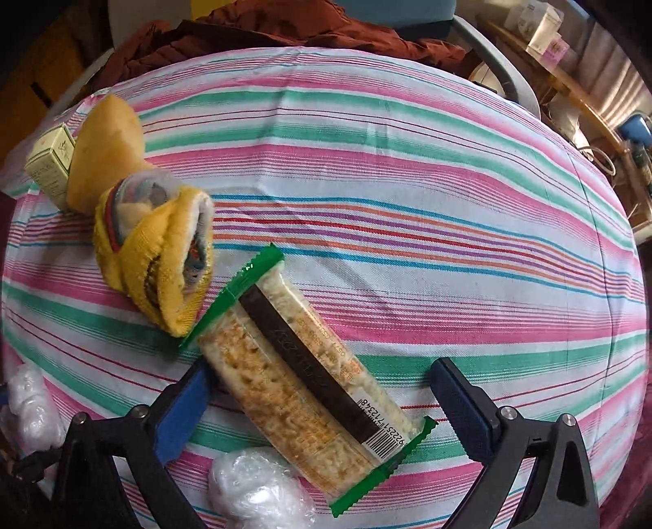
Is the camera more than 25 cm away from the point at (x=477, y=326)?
nope
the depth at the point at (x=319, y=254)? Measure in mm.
Maybe 121 mm.
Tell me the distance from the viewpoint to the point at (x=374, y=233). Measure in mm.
The camera is 125 mm from the point at (x=374, y=233).
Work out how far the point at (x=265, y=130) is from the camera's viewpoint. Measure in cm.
It's about 13.8 cm away.
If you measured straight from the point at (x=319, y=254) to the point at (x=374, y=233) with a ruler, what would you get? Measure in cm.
About 3.0 cm.
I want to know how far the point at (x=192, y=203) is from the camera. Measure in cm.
9.0 cm.
